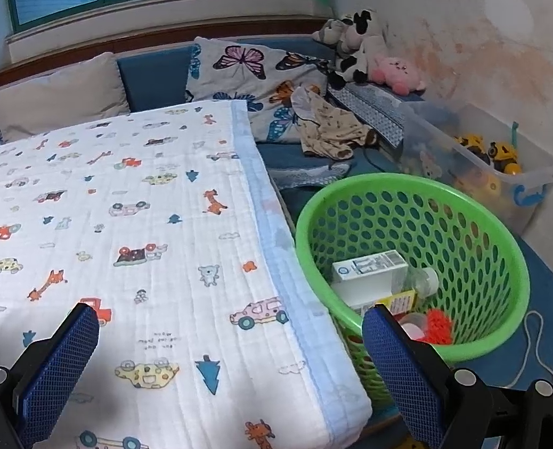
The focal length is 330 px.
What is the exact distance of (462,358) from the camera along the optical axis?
0.215 m

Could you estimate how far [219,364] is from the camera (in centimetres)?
22.7

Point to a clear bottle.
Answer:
(422, 281)

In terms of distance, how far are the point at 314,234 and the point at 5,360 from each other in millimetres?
343

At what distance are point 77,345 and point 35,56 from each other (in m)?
2.258

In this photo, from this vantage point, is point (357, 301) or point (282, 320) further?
point (357, 301)

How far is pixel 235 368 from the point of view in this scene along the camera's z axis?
0.225m

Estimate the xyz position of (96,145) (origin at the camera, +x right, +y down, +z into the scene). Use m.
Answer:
(-0.335, -0.150, 0.537)

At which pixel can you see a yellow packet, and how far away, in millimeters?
[401, 300], 385 millimeters

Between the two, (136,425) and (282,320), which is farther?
(282,320)

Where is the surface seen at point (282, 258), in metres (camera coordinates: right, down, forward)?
(0.006, 0.032, 0.312)

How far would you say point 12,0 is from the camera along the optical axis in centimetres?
128.0

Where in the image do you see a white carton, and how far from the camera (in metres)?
(369,269), 0.436 metres

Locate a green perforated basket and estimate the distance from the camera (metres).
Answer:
[414,201], 0.428 metres

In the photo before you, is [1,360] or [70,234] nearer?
[1,360]

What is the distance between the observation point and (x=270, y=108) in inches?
48.25

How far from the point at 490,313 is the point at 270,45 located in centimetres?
139.0

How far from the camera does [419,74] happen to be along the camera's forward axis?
1117mm

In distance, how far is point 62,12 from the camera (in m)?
1.495

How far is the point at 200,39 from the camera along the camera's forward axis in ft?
3.981

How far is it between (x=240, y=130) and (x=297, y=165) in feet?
1.776
